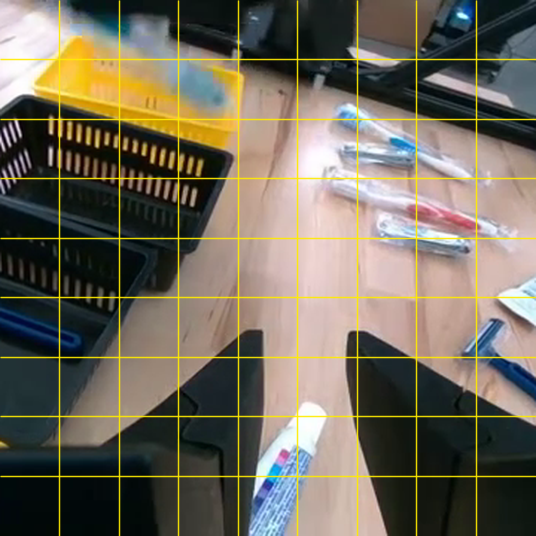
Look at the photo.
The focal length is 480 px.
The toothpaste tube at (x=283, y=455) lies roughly 14 centimeters from the fingertips.
